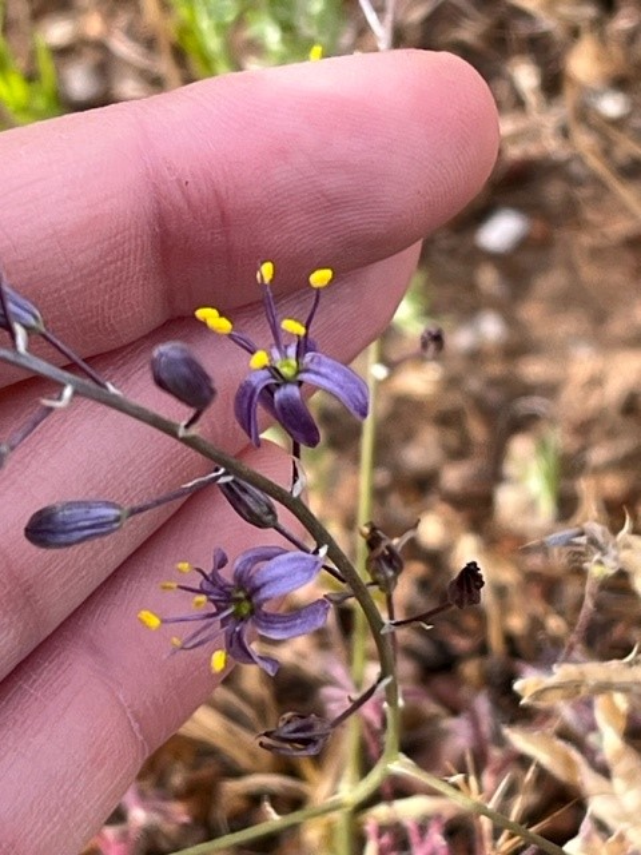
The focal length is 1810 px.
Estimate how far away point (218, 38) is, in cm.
27.7
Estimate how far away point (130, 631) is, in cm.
23.8
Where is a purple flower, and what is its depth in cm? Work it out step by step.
Pixel: (247, 604)
Edges: (150, 628), (319, 569)
Size in the image = √((319 − 150)² + (628 − 569)²) = 179 px
Physical size ≈ 1.9 cm
Depth = focal length × physical size ÷ size in the image = 1810 × 1.9 ÷ 179 = 19.2 cm
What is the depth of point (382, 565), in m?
0.20
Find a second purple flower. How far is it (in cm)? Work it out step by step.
Pixel: (287, 368)
Edges: (259, 267), (319, 440)
Size in the image = √((319 − 259)² + (440 − 267)²) = 183 px
Physical size ≈ 2.0 cm
Depth = focal length × physical size ÷ size in the image = 1810 × 2.0 ÷ 183 = 19.8 cm
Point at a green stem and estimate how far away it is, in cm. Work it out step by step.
Pixel: (358, 616)
Edges: (346, 852), (378, 339)
Size in the image = √((378 − 346)² + (852 − 339)²) = 514 px
Physical size ≈ 7.0 cm
Depth = focal length × physical size ÷ size in the image = 1810 × 7.0 ÷ 514 = 24.6 cm
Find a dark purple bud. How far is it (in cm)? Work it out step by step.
Pixel: (74, 523)
Edges: (24, 533), (128, 512)
Size in the image = √((128 − 24)² + (533 − 512)²) = 106 px
Physical size ≈ 1.1 cm
Depth = focal length × physical size ÷ size in the image = 1810 × 1.1 ÷ 106 = 18.8 cm
